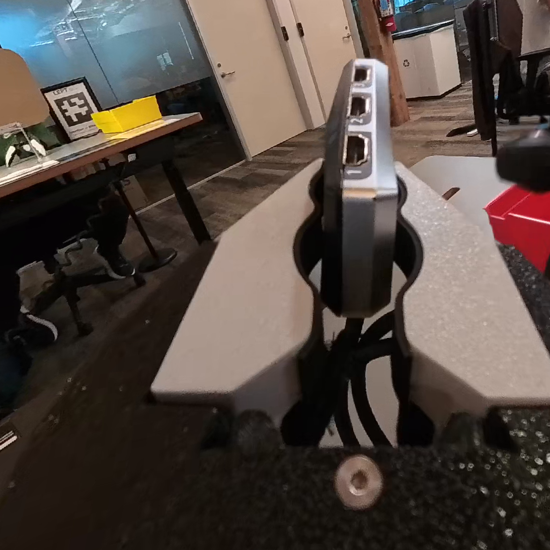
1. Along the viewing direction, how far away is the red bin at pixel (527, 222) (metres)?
0.384 m
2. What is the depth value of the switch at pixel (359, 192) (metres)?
0.090 m
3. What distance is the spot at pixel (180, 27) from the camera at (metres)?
3.650 m
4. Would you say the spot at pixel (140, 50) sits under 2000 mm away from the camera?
no
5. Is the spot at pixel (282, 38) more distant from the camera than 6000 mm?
no
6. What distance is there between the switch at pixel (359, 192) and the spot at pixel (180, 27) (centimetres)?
435.5 cm
